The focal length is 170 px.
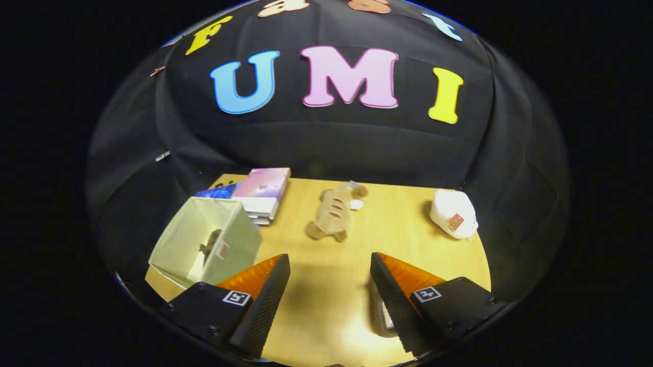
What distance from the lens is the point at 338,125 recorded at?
611mm

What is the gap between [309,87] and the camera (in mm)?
509

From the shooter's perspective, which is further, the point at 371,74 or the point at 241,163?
the point at 241,163

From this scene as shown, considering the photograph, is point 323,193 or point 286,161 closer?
point 323,193

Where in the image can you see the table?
(326,305)

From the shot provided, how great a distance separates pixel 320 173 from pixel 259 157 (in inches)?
12.20

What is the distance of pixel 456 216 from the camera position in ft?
1.153

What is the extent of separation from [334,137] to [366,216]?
37.7 centimetres

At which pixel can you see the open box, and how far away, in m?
(206,244), 0.388 m

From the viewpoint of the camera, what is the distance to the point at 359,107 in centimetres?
55.3

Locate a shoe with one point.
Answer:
(382,318)

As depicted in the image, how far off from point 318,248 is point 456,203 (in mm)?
420

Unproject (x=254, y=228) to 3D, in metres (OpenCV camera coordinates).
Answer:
(-0.210, 0.119, 0.415)

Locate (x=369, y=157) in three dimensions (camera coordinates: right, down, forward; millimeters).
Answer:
(165, -162, 692)

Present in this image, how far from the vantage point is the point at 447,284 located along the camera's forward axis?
65 millimetres

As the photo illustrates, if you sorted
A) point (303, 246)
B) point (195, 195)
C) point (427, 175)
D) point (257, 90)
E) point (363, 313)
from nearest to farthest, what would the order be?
point (363, 313), point (303, 246), point (257, 90), point (195, 195), point (427, 175)

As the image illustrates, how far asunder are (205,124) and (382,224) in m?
0.964

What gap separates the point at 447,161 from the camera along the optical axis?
2.190 ft

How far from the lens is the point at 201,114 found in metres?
0.574

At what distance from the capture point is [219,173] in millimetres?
838
